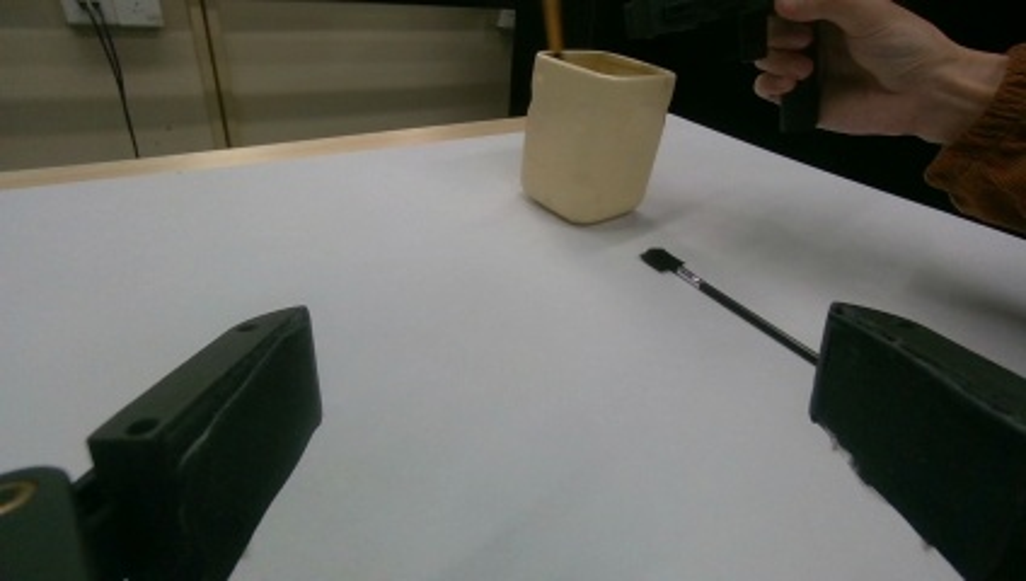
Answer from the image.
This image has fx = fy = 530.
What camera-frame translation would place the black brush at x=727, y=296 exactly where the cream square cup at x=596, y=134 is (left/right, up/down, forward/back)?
8.3cm to the left; 10.9cm up; 1.2cm forward
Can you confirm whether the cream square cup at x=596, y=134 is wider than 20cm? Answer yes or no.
no
